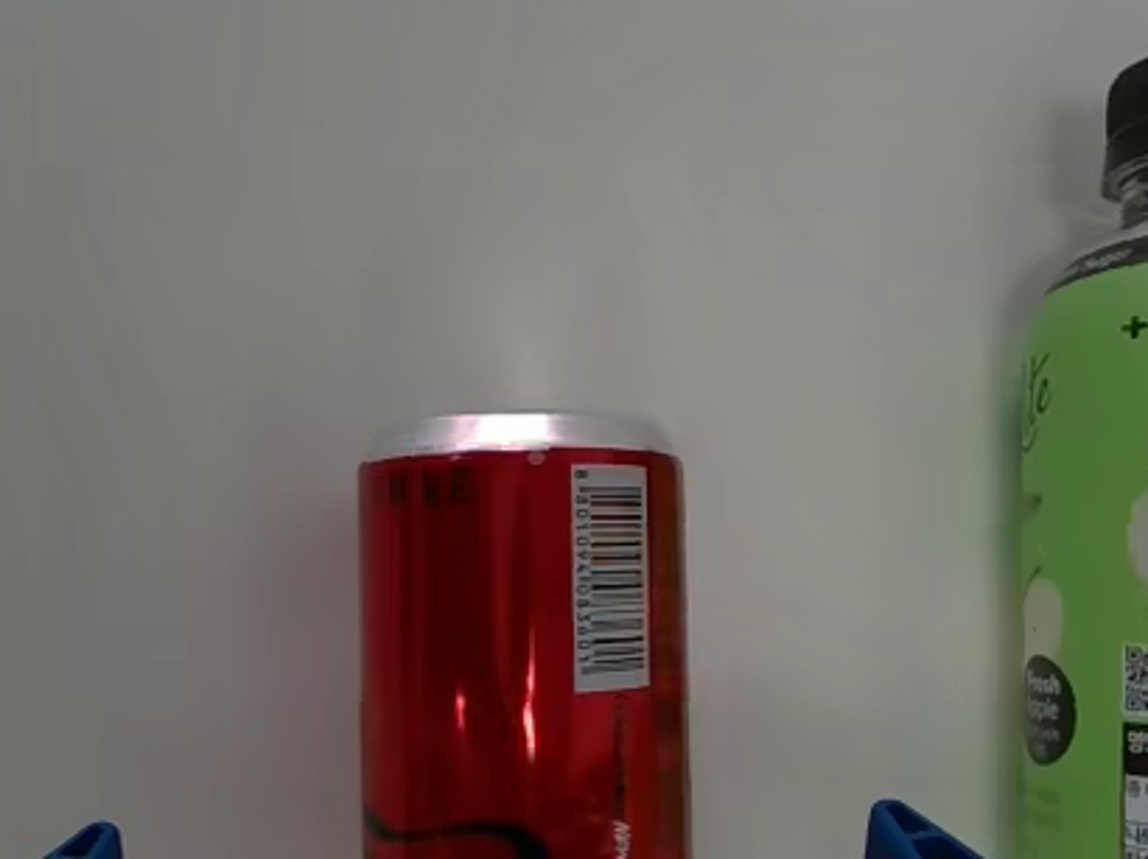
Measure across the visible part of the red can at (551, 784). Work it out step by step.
True span ≈ 5.0 cm
Edges: (361, 786), (689, 783)
Span in the image = √((689 − 361)² + (786 − 783)²) = 328 px
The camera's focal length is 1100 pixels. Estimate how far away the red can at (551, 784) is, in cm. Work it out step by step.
Depth = focal length × true span ÷ span in the image = 1100 × 5.0 ÷ 328 = 16.8 cm
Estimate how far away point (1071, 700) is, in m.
0.20
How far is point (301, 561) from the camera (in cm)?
19.7
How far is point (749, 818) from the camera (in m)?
0.22
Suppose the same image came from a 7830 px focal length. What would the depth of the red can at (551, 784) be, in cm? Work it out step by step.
Depth = focal length × true span ÷ span in the image = 7830 × 5.0 ÷ 328 = 119.4 cm
